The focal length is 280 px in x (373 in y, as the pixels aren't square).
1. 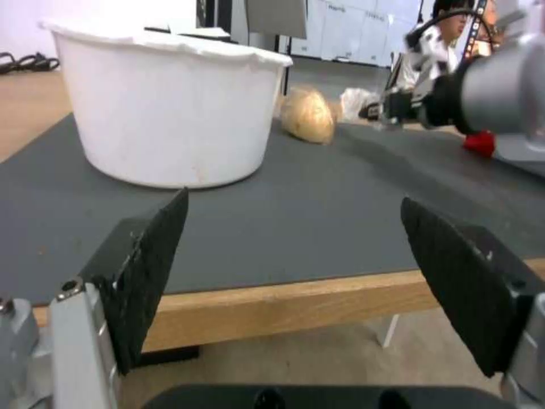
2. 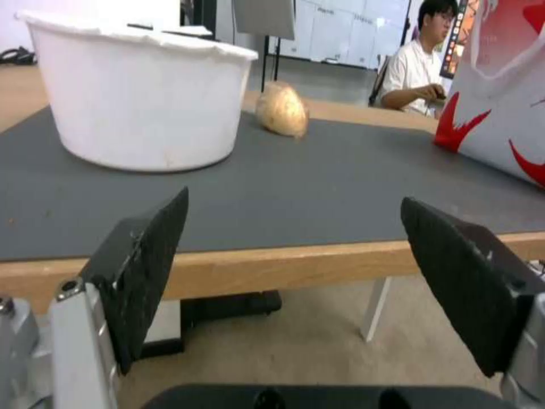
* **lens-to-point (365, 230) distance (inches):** 10.2
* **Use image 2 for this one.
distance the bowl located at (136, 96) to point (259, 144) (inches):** 7.9
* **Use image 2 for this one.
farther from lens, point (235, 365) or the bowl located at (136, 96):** point (235, 365)
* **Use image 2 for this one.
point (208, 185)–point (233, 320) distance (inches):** 40.1
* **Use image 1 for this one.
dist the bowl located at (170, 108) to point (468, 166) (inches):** 20.0
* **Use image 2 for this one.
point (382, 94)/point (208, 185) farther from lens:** point (382, 94)
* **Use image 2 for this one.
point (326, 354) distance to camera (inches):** 45.9
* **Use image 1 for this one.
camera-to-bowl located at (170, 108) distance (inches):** 9.2
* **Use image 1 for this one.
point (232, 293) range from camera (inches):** 6.9
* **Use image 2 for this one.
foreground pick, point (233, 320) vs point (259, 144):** point (259, 144)
